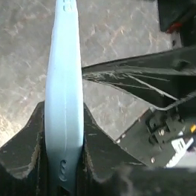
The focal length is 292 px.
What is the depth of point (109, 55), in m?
0.51
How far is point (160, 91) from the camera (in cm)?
22.8
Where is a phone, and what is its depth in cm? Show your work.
Pixel: (65, 64)
Edges: (44, 111), (83, 111)
Span in the image = 83 - 44 = 39 px
Actual span: about 1.4 cm
Depth = focal length * actual span / span in the image = 292 * 1.4 / 39 = 10.5 cm
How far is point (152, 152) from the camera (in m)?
0.54
